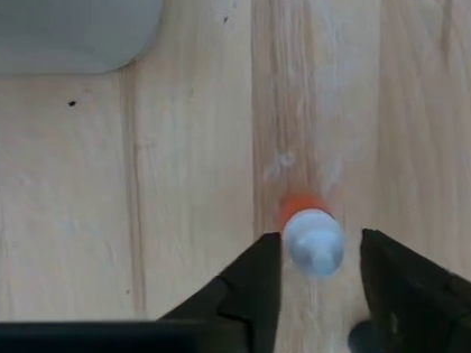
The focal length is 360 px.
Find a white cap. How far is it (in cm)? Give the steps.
Pixel: (312, 234)
Edge pixels: (292, 218), (339, 266)
Size in pixels = sqrt((339 - 292)**2 + (266 - 218)**2) = 67 px
True size ~ 2.0 cm
Depth = focal length * true size / size in pixels = 360 * 2.0 / 67 = 10.7 cm
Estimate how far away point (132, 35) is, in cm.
11.6
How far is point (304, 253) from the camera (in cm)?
10.0
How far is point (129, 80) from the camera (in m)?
0.13
